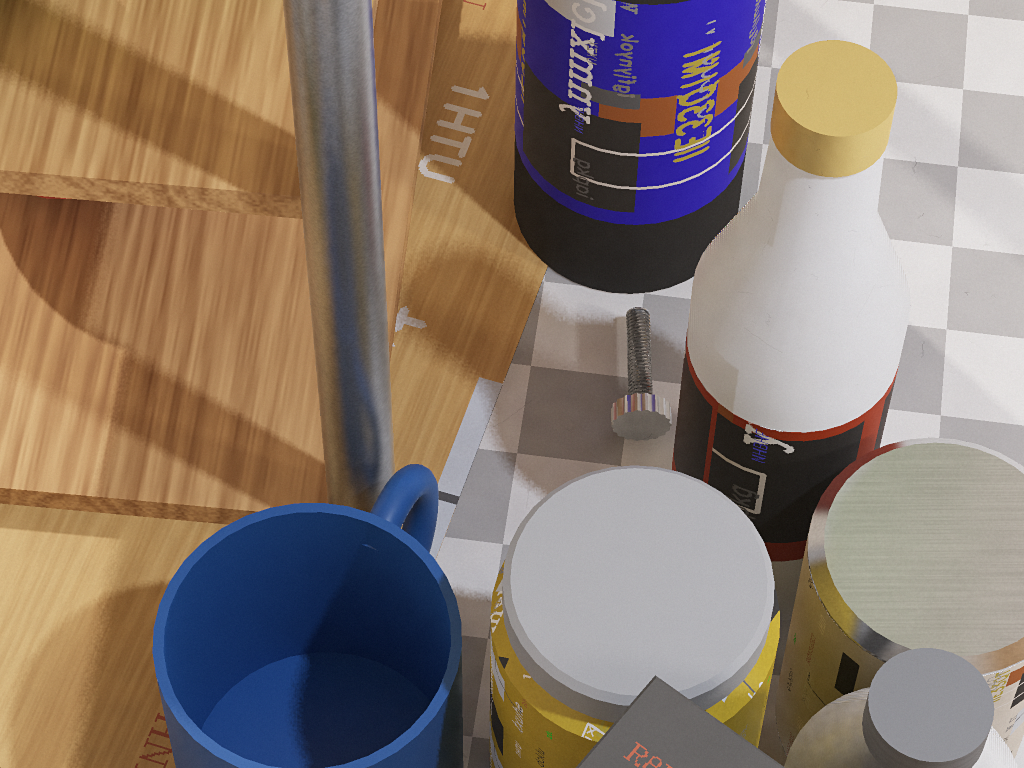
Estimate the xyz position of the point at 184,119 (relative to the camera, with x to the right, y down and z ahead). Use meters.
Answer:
(-0.087, -0.070, 0.769)

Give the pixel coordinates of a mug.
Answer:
(315, 639)

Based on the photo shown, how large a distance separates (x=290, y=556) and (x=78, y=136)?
0.465ft

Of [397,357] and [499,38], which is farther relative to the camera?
[499,38]

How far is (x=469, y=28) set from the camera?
3.341 ft

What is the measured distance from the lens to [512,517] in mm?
916

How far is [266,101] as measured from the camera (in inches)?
30.41

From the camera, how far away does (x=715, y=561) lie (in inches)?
29.67

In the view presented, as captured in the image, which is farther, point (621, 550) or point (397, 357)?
point (397, 357)

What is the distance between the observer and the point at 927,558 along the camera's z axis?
2.574ft

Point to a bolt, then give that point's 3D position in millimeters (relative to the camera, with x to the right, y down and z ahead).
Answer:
(640, 402), at (41, 6, 917)

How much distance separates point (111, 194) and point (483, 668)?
209 millimetres

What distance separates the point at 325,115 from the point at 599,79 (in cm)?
17.6

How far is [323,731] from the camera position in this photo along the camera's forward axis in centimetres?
87.1

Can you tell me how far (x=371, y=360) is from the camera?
31.75 inches

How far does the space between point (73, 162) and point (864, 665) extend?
25.0cm

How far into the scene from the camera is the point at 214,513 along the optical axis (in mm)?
908

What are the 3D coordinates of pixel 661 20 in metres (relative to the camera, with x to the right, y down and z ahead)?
(0.043, -0.105, 0.839)
